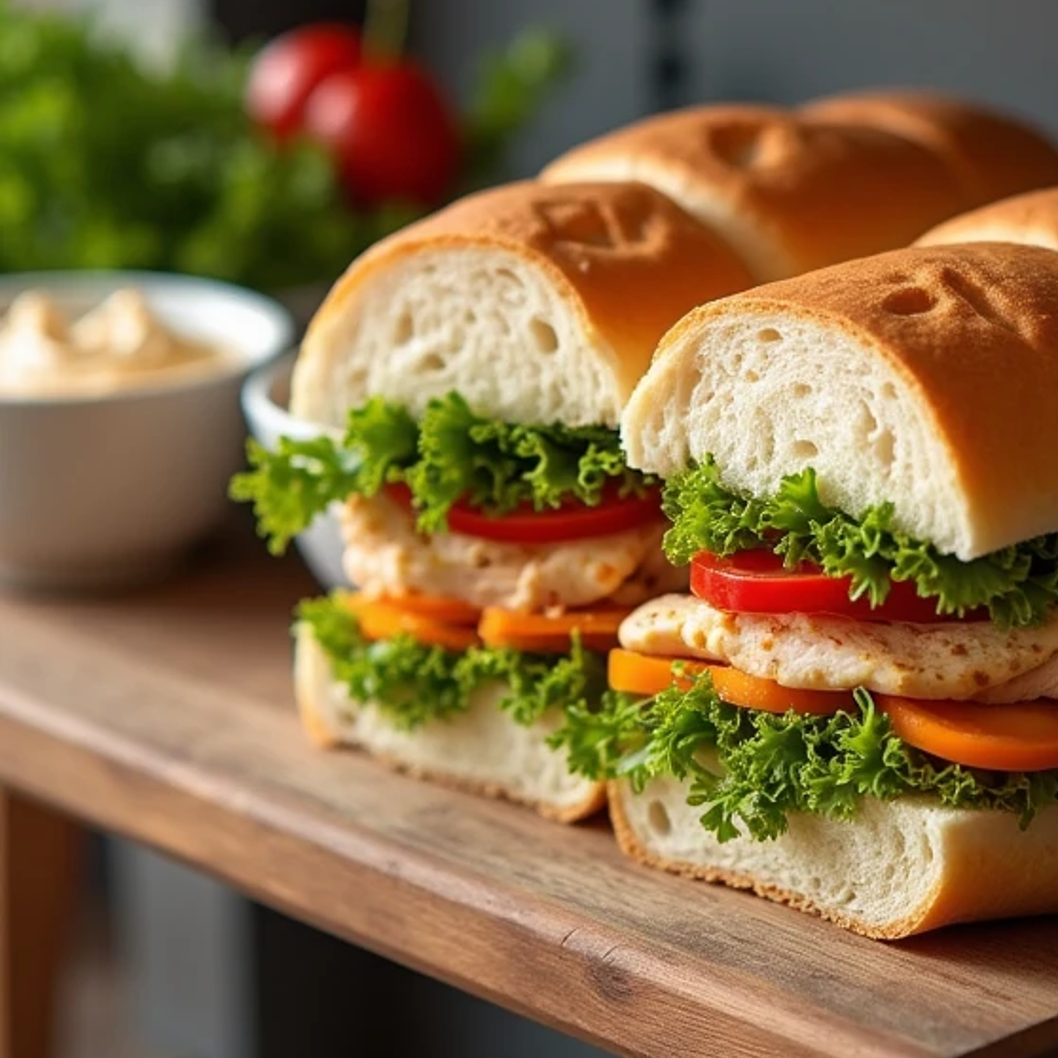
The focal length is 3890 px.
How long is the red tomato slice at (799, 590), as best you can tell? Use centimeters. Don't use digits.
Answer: Six centimetres
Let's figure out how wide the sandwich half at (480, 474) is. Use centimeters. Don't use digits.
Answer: Nine centimetres
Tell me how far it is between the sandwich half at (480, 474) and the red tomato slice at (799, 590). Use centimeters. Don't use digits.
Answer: Eleven centimetres
